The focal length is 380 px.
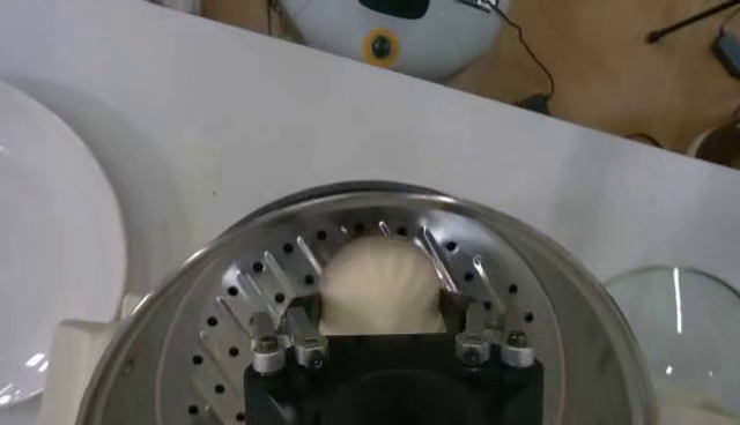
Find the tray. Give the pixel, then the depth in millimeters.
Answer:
(232, 312), 248 millimeters

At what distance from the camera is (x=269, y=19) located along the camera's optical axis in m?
0.933

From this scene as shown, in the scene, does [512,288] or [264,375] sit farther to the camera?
[512,288]

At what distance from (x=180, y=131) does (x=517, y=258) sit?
0.325 m

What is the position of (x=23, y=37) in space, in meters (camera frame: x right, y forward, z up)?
(-0.316, 0.343, 0.165)

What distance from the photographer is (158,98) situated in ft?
1.187

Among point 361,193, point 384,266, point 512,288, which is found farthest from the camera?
point 512,288

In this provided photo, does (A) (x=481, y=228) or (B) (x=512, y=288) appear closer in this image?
(A) (x=481, y=228)

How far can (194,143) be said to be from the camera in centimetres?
37.1

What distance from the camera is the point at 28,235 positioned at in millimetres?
362

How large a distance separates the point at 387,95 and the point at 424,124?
47mm

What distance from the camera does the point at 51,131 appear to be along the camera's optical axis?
13.18 inches

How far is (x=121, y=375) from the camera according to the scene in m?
0.195

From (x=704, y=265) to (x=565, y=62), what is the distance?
876 mm

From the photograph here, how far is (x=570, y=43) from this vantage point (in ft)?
3.673

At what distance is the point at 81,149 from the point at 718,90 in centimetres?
162.1

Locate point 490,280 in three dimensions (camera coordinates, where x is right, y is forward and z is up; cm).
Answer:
(8.2, 26.5, -4.2)

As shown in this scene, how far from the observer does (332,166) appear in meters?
0.388
